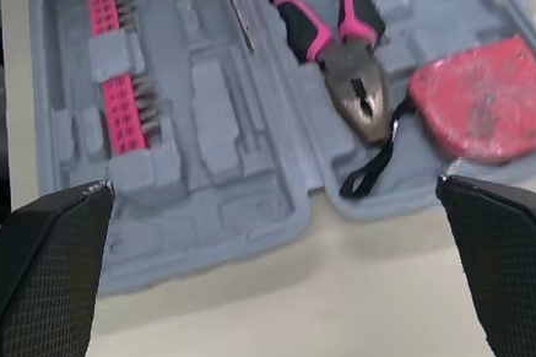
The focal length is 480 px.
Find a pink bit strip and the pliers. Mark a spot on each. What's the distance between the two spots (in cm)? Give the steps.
Pink bit strip: at (124, 125), depth: about 23.9 cm
Pliers: at (356, 82), depth: about 23.0 cm
Gap in the image plane: about 11.5 cm
Depth gap = 23.9 - 23.0 = 0.9 cm
Total distance = sqrt(gap in the image plane^2 + depth gap^2) = sqrt(11.5^2 + 0.9^2) = 11.5 cm
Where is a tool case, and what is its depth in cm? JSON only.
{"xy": [253, 138], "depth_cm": 22.9}
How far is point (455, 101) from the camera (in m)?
0.212
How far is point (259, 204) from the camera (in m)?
0.219
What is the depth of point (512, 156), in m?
0.196
